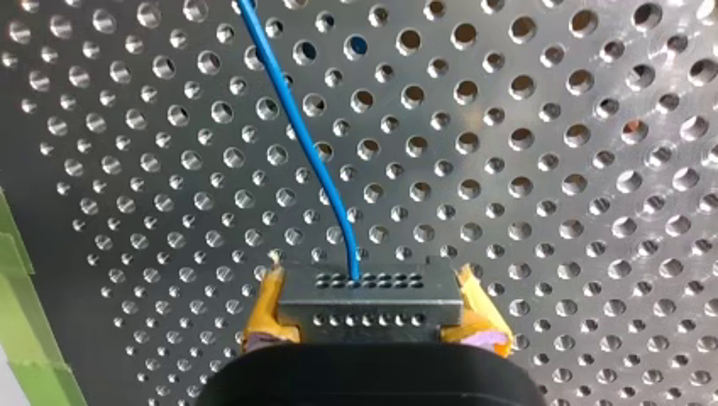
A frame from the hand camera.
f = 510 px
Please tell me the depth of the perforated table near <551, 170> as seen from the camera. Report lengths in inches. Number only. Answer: 8.0
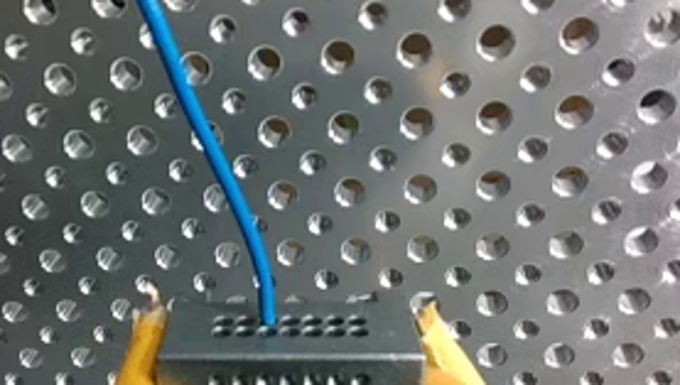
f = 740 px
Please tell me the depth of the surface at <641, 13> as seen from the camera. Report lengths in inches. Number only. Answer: 7.5
